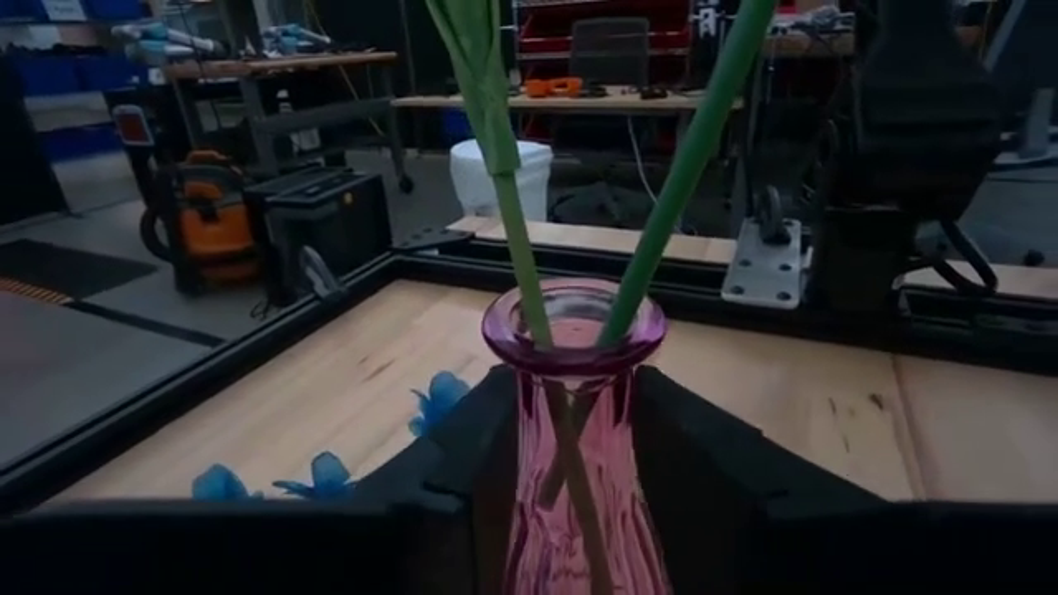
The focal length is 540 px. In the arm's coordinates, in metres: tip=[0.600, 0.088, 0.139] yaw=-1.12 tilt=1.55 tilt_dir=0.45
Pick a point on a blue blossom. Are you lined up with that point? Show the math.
Blue blossom: at (442, 394)
Where the gripper would land if lowered straight down: (582, 395)
Error right in the image ≈ -0.043 m
Error up in the image ≈ 0.070 m
Image right, in the arm's axes = (cos(yaw), sin(yaw)) = (cos(-1.12), sin(-1.12)) = (0.436, -0.900)
Image up, in the arm's axes = (-sin(yaw), cos(yaw)) = (0.900, 0.436)
Move = error right × image right + error up × image up = -0.043 × (0.436, -0.900) + 0.070 × (0.900, 0.436) = (0.044, 0.069) m
Target = tip + move = (0.600, 0.088) + (0.044, 0.069) = (0.644, 0.157) m
Distance to move = √(0.044² + 0.069²) = 0.082 m
Lined up (within 0.02 m)? 0.082 ≥ 0.02, so no
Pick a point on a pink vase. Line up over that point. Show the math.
Pink vase: at (586, 369)
Where the gripper would land if lowered straight down: (582, 395)
Error right in the image ≈ 0.000 m
Error up in the image ≈ -0.014 m, ignoring height (the point only appears above the landing spot because of the viewpoint)
Image right, in the arm's axes = (cos(yaw), sin(yaw)) = (cos(-1.12), sin(-1.12)) = (0.436, -0.900)
Image up, in the arm's axes = (-sin(yaw), cos(yaw)) = (0.900, 0.436)
Move = error right × image right + error up × image up = 0.000 × (0.436, -0.900) + (-0.014) × (0.900, 0.436) = (-0.013, -0.006) m
Target = tip + move = (0.600, 0.088) + (-0.013, -0.006) = (0.587, 0.082) m
Distance to move = √((-0.013)² + (-0.006)²) = 0.014 m
Lined up before the move (within 0.02 m)? 0.014 < 0.02, so yes
